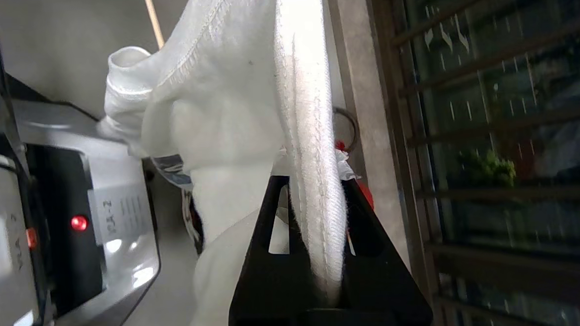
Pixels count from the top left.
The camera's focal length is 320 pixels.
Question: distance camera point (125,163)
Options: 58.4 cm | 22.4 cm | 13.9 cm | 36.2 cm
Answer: 58.4 cm

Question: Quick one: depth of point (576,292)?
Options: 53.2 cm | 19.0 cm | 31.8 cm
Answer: 53.2 cm

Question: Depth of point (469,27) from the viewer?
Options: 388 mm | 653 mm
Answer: 653 mm

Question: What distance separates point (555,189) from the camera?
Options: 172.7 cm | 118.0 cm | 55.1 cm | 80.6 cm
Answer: 55.1 cm

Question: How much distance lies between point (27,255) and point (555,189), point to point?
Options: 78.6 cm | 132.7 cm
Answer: 78.6 cm

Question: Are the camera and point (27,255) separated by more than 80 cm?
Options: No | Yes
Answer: No

